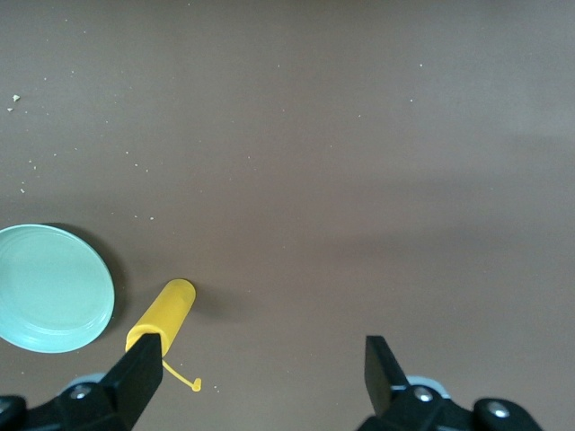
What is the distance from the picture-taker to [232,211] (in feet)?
1.61

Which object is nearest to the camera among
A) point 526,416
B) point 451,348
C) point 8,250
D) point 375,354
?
point 526,416

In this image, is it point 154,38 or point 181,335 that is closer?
point 154,38

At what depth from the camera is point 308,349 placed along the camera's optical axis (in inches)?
21.49

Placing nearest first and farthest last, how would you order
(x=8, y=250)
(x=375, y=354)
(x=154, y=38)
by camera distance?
(x=375, y=354) → (x=154, y=38) → (x=8, y=250)

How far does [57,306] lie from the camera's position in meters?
0.51

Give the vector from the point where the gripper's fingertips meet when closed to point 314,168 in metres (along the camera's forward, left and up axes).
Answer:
(0.317, -0.045, 0.127)

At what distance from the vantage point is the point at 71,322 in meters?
0.52

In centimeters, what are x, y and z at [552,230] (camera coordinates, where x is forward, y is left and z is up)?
(51.2, -39.0, -2.0)

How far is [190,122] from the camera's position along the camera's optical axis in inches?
18.19

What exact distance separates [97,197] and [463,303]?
22.19 inches

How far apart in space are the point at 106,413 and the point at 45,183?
485 mm

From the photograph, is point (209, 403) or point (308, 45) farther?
point (209, 403)

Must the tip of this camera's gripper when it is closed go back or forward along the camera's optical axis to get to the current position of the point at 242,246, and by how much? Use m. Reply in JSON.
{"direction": "forward", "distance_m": 0.340}

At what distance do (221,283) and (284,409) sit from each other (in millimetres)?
245

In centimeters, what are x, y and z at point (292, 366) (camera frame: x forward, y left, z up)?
(55.3, -0.4, -23.9)

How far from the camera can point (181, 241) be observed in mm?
500

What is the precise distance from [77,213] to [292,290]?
0.33m

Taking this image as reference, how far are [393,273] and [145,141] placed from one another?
1.307 feet

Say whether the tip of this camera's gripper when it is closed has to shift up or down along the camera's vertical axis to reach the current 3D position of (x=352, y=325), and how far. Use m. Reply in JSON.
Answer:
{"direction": "down", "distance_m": 0.109}

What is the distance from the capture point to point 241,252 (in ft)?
1.66

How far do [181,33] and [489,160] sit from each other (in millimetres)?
448

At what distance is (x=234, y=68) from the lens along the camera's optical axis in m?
0.45

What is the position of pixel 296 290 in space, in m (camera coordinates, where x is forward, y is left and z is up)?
(0.521, -0.010, -0.110)

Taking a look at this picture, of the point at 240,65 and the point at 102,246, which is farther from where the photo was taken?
the point at 102,246

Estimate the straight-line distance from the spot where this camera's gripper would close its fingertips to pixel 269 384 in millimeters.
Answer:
450

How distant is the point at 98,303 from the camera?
51.0cm
